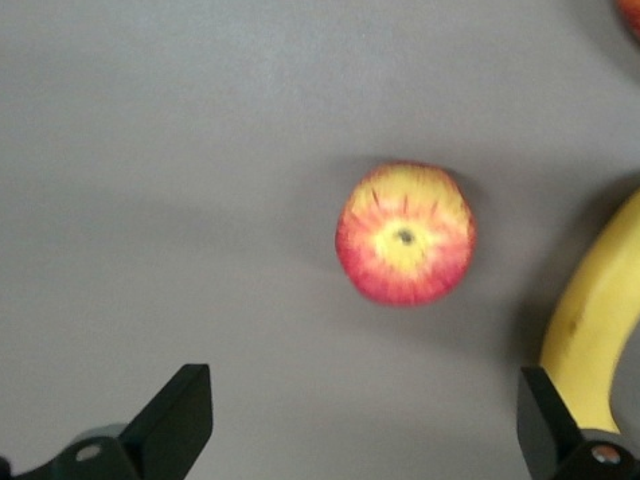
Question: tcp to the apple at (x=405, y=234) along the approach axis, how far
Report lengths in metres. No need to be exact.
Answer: 0.09

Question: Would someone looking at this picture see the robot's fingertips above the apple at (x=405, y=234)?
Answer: no

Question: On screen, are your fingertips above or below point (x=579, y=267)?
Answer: below

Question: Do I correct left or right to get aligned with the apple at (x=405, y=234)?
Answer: right

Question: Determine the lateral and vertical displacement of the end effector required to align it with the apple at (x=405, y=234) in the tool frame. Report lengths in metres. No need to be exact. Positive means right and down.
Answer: 0.01, -0.04

